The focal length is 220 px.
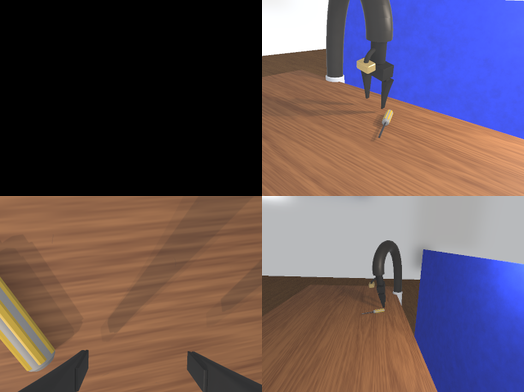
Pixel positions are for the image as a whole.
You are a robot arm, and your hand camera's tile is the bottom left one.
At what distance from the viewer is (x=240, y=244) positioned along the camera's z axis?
0.605 ft

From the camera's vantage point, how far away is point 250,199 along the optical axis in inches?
6.98

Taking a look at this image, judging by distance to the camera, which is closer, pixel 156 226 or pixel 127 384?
pixel 156 226

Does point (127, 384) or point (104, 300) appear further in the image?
point (127, 384)

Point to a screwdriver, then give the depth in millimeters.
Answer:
(3,313), 135 millimeters

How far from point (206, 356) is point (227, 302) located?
0.175 ft

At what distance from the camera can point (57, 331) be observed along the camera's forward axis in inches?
6.64

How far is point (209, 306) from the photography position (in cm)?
19.2

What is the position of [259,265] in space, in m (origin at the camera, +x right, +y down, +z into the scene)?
(0.111, -0.025, 0.193)

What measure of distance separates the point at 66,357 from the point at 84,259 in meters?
0.080

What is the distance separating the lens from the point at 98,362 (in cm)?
18.2

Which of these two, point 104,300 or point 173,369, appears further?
point 173,369

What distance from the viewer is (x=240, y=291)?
19.5 cm

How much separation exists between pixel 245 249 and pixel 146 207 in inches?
3.68

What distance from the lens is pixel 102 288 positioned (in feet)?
0.553

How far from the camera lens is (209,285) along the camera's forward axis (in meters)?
0.187

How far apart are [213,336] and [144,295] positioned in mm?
77

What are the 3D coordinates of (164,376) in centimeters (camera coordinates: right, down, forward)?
(3.0, 7.5, 19.9)
